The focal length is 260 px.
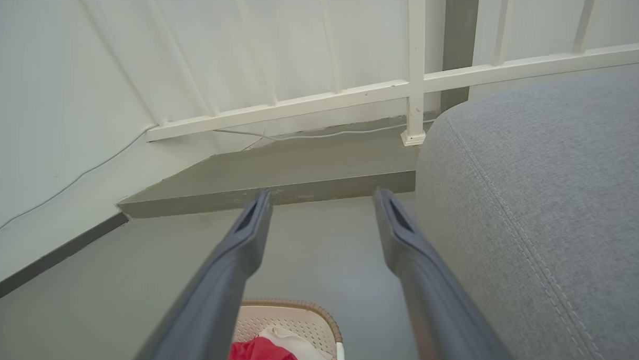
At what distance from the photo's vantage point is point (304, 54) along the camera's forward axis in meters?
0.844

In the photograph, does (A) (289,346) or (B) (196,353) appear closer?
(B) (196,353)

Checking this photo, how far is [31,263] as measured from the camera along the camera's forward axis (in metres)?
0.742

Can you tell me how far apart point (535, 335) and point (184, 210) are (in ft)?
2.914

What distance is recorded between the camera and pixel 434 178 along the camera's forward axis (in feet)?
1.148

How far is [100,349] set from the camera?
1.726 ft

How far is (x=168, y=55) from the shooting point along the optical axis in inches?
30.72

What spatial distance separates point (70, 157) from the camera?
0.715m

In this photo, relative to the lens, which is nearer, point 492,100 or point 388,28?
point 492,100

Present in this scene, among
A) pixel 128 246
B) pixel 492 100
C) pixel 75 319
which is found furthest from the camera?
pixel 128 246

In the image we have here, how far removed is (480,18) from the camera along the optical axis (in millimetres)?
716

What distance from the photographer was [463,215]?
0.881 feet

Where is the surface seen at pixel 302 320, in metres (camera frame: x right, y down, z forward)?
(-0.025, 0.219, 0.398)

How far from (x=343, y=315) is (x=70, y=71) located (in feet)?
3.033

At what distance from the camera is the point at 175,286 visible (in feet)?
2.034

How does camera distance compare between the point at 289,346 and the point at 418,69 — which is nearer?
the point at 289,346

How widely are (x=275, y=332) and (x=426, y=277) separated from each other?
42.9 centimetres

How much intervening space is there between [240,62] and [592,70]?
39.20 inches

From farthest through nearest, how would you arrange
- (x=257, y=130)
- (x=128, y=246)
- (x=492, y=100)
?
(x=257, y=130)
(x=128, y=246)
(x=492, y=100)

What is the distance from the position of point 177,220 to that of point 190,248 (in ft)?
0.530

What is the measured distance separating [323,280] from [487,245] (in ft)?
1.274

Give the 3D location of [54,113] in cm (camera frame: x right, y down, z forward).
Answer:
(-73.4, -18.4, 65.5)

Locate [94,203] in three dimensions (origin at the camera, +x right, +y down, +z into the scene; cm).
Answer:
(-73.9, 7.9, 80.1)
